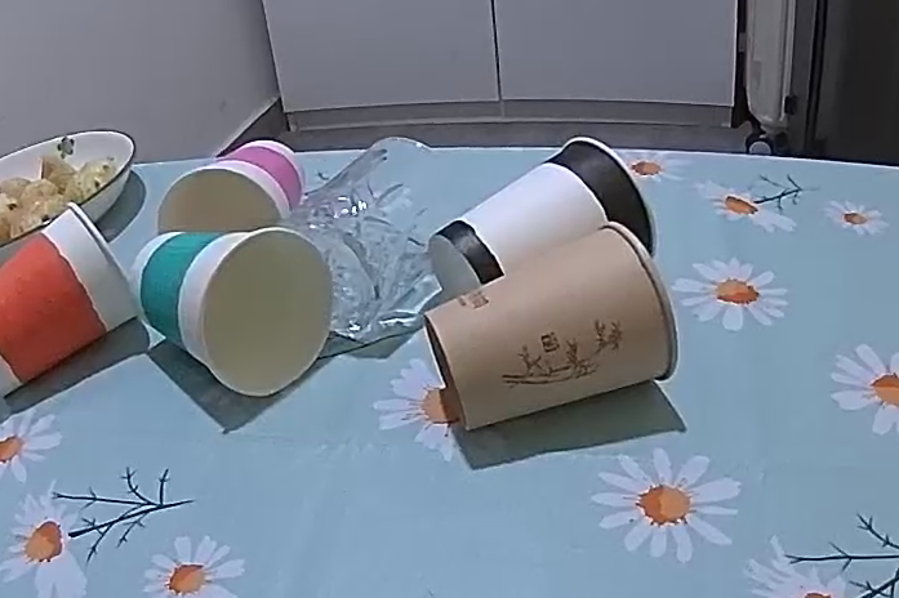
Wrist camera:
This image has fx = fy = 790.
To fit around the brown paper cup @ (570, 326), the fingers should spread 2.3 inches.
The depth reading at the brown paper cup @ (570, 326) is 11.7 inches.
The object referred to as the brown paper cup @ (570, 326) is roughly 3.7 inches long.
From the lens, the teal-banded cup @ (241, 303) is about 13.3 inches away.
